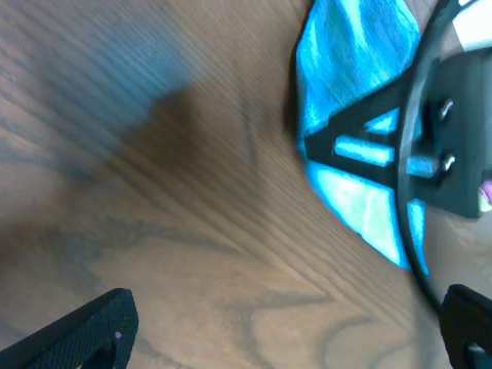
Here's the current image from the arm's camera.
The blue cloth seen at (358, 42) lies to the gripper's right.
To be level with the blue cloth seen at (358, 42), the gripper must still advance 26.6cm.
As shown by the wrist cam, the gripper reaches the blue cloth seen at (358, 42) in aim by moving up.
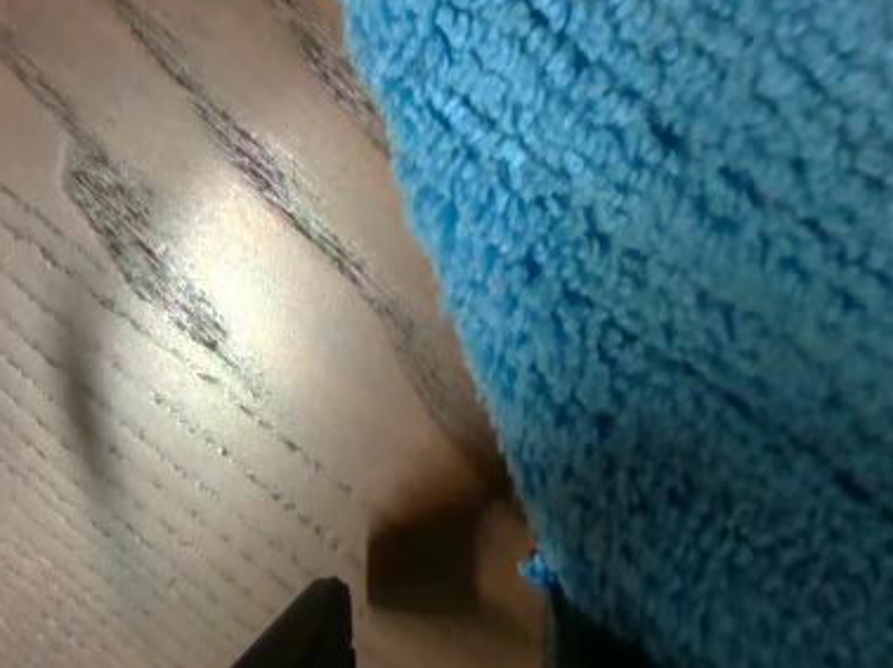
The blue cloth seen at (799, 166) lies to the gripper's right.
As shown by the wrist cam, the gripper reaches the blue cloth seen at (799, 166) in aim by moving up.
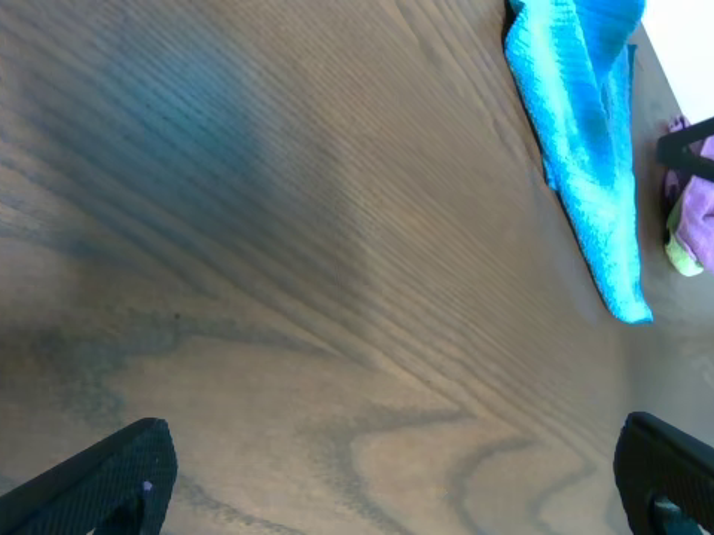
The blue cloth seen at (568, 54) lies to the gripper's right.
As shown by the wrist cam, the gripper reaches the blue cloth seen at (568, 54) in aim by moving up.
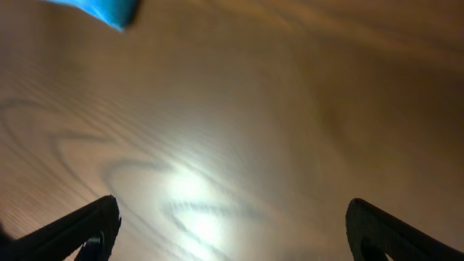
The blue cloth seen at (113, 11) lies to the gripper's left.
As shown by the wrist cam, the gripper reaches the blue cloth seen at (113, 11) in aim by moving up.
